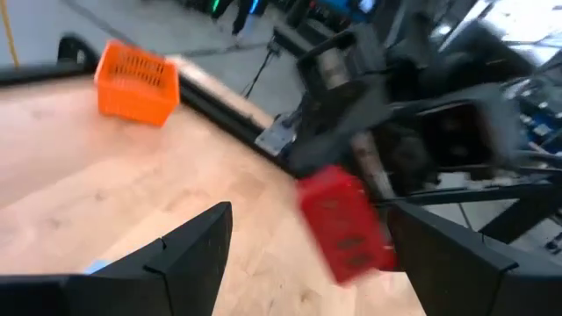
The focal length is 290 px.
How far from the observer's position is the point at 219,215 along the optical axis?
90 millimetres

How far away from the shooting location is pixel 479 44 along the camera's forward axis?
20.9 centimetres

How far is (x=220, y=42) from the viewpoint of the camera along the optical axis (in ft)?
12.666

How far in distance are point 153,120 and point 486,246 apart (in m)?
0.467

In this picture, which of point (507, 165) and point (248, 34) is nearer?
point (507, 165)

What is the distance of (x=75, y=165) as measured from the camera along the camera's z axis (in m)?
0.331

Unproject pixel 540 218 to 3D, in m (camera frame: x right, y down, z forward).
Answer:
(0.416, 0.092, 0.455)

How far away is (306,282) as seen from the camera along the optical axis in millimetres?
372

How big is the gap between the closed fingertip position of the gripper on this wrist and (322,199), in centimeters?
1.0

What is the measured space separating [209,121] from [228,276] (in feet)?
1.045

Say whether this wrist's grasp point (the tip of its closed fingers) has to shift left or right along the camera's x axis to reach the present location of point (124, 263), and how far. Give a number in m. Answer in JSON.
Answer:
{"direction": "left", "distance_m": 0.045}

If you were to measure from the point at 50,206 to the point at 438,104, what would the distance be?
0.359m

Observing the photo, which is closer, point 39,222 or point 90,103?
point 39,222

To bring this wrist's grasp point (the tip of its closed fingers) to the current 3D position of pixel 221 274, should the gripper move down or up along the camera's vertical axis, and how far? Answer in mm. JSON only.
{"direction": "down", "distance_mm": 18}

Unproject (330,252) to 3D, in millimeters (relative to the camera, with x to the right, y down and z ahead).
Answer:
(20, 39, 122)

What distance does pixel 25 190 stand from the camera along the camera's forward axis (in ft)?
0.922

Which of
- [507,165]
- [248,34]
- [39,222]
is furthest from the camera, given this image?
[248,34]

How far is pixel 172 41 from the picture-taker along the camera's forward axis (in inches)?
120.84

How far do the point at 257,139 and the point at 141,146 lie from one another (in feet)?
0.699

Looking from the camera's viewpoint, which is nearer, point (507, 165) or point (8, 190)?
point (507, 165)

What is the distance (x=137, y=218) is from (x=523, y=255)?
34.1 cm

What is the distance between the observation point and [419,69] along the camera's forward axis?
0.828ft

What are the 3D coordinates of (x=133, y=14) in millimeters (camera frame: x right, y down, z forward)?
(-1676, -1645, 3157)

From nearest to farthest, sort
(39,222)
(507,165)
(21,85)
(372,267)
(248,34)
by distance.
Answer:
1. (372,267)
2. (507,165)
3. (39,222)
4. (21,85)
5. (248,34)

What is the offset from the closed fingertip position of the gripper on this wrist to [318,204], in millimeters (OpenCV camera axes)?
(4, -1, 8)

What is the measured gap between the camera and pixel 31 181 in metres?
0.291

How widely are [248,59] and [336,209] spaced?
4.040 metres
